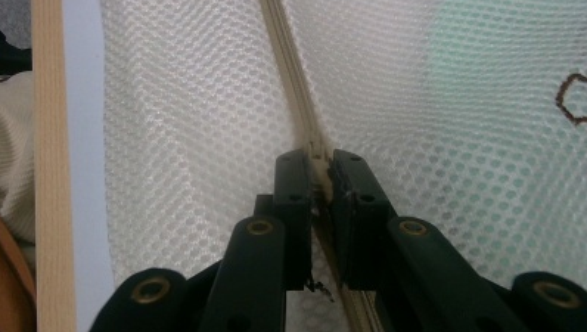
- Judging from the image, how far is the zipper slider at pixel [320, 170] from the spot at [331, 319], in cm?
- 4.2 centimeters
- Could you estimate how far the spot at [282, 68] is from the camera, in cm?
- 12.2 centimeters
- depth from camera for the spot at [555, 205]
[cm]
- 10.6 centimeters
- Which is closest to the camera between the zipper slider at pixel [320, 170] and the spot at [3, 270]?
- the zipper slider at pixel [320, 170]
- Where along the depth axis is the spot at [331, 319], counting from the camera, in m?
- 0.086 meters
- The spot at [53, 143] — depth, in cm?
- 14.5 centimeters
